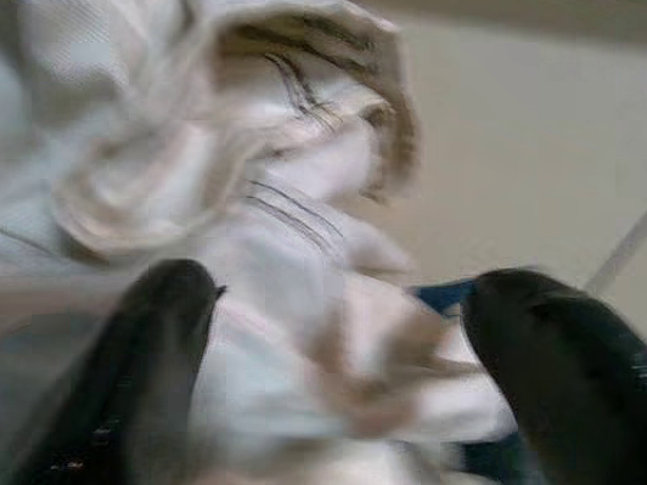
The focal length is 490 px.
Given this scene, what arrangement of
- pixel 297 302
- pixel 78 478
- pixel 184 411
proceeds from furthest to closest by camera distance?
pixel 297 302 > pixel 184 411 > pixel 78 478

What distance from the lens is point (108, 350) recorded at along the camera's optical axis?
6.6 centimetres

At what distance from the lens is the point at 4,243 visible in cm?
10.7

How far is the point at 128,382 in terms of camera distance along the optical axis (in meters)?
0.064

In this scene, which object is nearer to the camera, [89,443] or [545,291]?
[89,443]

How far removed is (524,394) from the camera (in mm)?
83

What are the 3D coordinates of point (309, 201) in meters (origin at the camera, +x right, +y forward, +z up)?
(-0.004, 0.143, 0.012)

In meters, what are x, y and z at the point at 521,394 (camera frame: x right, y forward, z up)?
(0.033, 0.084, -0.026)

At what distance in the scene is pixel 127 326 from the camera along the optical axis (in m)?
0.071

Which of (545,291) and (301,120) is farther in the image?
(301,120)

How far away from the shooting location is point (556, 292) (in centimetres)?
8.2

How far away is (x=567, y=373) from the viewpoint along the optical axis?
73 millimetres

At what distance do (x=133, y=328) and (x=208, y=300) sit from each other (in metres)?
0.025

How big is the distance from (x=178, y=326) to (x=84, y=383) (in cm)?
2.0

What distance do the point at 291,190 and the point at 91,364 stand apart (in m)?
0.083

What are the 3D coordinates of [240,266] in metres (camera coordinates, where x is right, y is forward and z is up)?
(-0.021, 0.124, -0.006)

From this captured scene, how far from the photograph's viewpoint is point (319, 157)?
0.147 meters

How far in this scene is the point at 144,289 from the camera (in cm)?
8.1

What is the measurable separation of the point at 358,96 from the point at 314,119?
2.7 centimetres

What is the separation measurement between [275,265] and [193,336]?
0.152ft

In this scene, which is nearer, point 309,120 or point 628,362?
point 628,362

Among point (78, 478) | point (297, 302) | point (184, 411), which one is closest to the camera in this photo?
point (78, 478)
